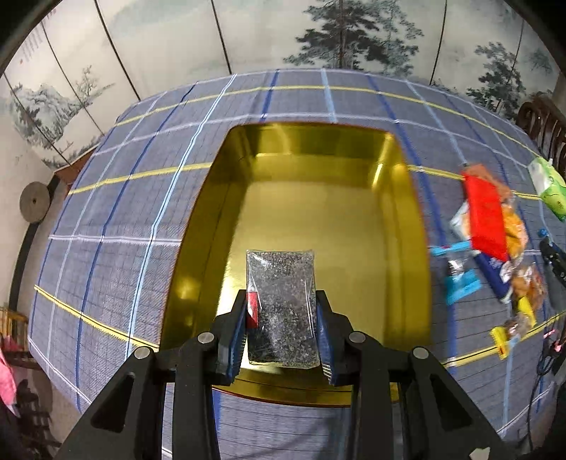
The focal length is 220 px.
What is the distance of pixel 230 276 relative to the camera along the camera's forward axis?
186 millimetres

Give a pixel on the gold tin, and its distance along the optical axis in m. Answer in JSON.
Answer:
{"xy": [407, 212], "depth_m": 0.164}

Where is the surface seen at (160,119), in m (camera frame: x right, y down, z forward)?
(-0.248, -0.249, 0.344)

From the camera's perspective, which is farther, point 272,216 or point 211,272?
point 272,216

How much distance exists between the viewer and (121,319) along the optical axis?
173mm

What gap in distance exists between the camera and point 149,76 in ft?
2.20

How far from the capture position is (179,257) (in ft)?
0.47

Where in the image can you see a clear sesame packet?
(281, 308)

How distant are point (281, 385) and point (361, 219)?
0.16 meters

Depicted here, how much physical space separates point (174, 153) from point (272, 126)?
16.7 centimetres

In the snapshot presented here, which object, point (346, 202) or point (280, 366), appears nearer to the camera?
point (280, 366)

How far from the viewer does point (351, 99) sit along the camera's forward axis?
30.2cm

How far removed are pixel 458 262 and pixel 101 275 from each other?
387 millimetres

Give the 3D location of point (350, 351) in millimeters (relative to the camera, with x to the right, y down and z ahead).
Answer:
(26, 42, 72)

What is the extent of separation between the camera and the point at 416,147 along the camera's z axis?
0.24 m

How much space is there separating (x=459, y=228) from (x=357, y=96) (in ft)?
0.93

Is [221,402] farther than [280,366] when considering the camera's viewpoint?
Yes

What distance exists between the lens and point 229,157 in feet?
0.69

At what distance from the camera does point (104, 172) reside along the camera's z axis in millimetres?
294
